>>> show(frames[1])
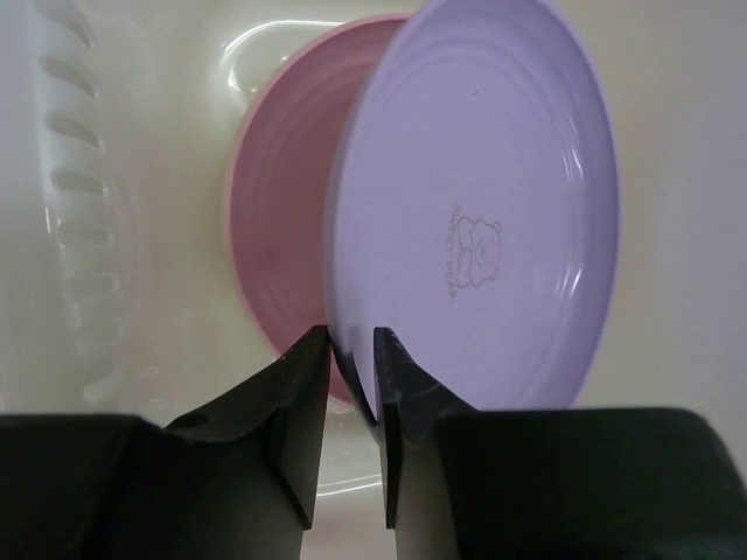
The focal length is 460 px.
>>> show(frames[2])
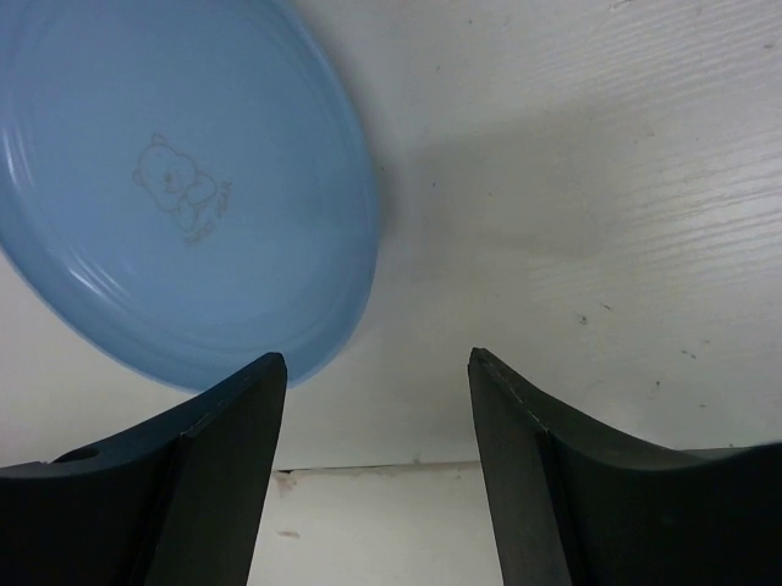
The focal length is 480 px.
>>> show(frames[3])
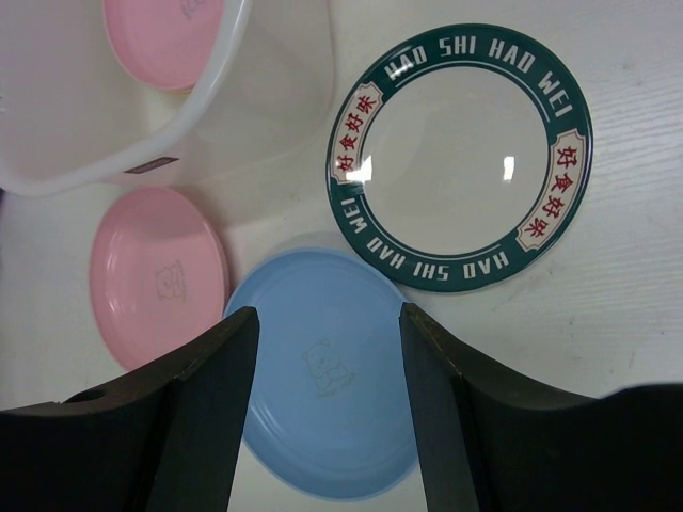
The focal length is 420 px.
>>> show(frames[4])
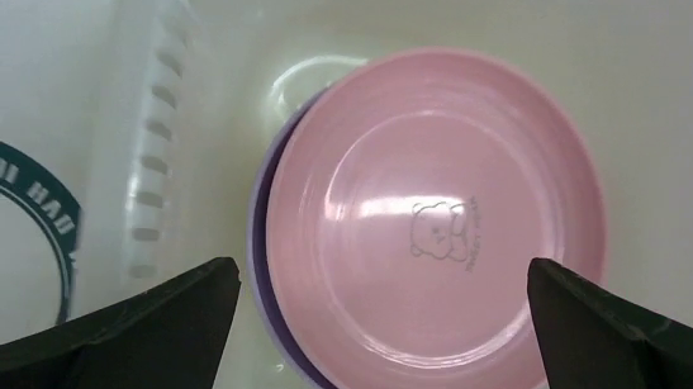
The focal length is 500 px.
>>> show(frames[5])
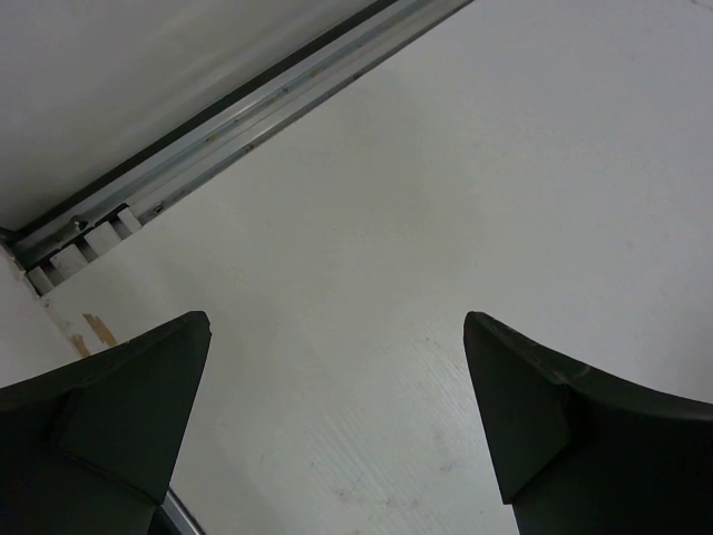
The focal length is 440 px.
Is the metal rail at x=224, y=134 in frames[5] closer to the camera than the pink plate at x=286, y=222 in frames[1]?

Nope.

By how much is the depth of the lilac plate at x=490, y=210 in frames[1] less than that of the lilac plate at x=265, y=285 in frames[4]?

4.3 centimeters.

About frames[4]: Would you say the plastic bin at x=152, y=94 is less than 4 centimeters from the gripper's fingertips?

Nope.

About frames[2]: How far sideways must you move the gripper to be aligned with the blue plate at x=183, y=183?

8.6 centimeters to the left.

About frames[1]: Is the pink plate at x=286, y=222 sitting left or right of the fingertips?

Left.

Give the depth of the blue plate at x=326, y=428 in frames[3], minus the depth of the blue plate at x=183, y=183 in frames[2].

14.2 centimeters.

